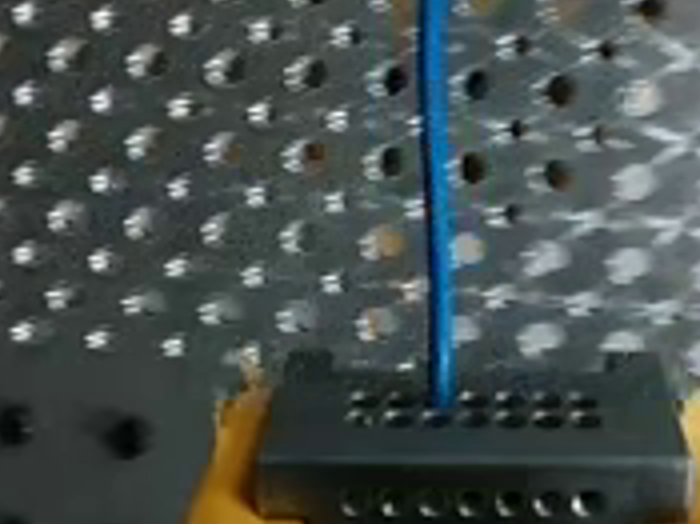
Distance of the spot at column 674, row 186 from the lens?

0.275 metres

Depth to the spot at column 558, row 82, please.

0.281 metres

Where along the depth axis is the spot at column 514, row 182, counting from the camera?

0.284 metres

Can you tell how far the spot at column 566, row 250 is from the camera?

0.282 metres

How far does the camera sit from the spot at column 502, row 6?

0.281 metres

Give the depth of the spot at column 242, row 286 relative to the camera.

0.301 metres

How much distance separates the camera from the spot at column 102, row 378?

0.311 metres

Give me the direct distance from the spot at column 502, row 6 to the spot at column 242, row 286.

0.093 metres

